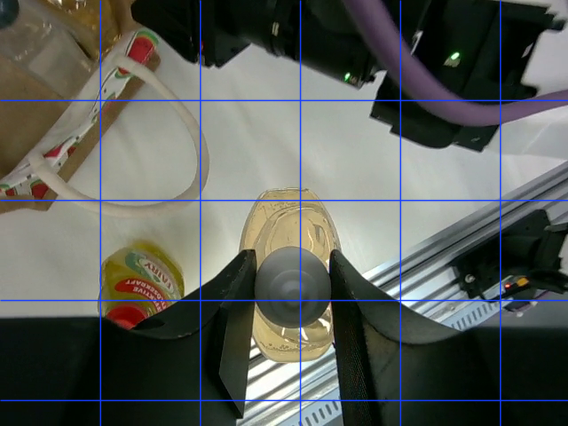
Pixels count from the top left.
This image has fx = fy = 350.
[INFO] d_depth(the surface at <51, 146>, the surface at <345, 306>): 19.3 cm
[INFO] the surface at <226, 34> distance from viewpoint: 25.2 cm
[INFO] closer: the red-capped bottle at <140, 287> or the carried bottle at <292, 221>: The carried bottle
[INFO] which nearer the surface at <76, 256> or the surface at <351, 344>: The surface at <351, 344>
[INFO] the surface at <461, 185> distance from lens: 53.9 cm
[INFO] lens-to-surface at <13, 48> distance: 24.3 cm
